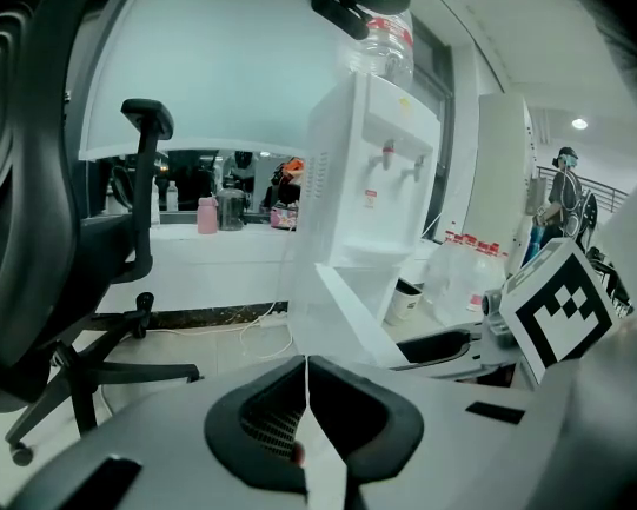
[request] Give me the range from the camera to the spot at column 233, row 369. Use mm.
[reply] Roughly 472 mm.
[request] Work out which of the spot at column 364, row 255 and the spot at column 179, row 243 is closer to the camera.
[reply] The spot at column 364, row 255 is closer.
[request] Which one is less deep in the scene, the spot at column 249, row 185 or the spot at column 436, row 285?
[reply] The spot at column 249, row 185 is nearer the lens.
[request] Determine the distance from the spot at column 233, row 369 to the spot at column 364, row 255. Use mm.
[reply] 535 mm or so.
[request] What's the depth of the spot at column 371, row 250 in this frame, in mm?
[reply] Close to 396 mm.
